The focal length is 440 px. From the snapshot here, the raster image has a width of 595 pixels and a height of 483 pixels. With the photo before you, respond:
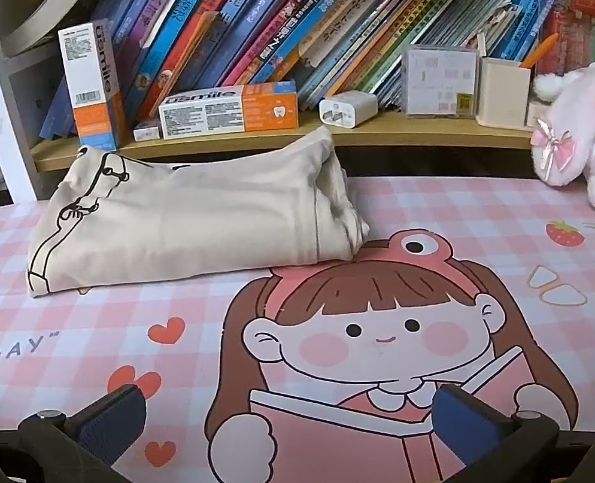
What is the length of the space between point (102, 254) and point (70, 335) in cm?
6.1

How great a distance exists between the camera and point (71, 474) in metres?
0.060

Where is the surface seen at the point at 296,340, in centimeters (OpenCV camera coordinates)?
(-0.1, 5.8, 26.1)

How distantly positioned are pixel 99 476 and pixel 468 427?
88 mm

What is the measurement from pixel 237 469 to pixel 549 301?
0.231 metres

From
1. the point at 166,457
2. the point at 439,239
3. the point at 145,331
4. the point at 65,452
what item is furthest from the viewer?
the point at 439,239

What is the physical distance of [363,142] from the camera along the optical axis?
0.444 metres

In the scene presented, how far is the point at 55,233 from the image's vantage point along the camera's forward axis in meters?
0.303

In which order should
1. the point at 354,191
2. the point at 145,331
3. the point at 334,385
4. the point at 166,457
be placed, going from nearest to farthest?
1. the point at 166,457
2. the point at 334,385
3. the point at 145,331
4. the point at 354,191

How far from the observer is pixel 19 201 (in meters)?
0.461

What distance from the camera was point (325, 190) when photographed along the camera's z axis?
13.13 inches

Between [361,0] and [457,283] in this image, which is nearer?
[457,283]

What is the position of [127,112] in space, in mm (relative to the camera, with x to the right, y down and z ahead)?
(-199, -156, 488)

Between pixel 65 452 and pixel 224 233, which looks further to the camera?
pixel 224 233

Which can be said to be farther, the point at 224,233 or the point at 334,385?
the point at 224,233

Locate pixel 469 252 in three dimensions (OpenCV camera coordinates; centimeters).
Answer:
(13.2, 0.7, 32.6)

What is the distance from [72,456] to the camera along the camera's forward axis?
6.5 cm

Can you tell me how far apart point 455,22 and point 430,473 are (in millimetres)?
449

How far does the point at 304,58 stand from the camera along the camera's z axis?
1.552ft

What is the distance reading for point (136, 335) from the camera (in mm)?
270

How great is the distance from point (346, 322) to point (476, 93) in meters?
0.330

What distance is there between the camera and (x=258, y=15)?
43.9 centimetres

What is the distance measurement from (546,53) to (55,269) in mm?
530
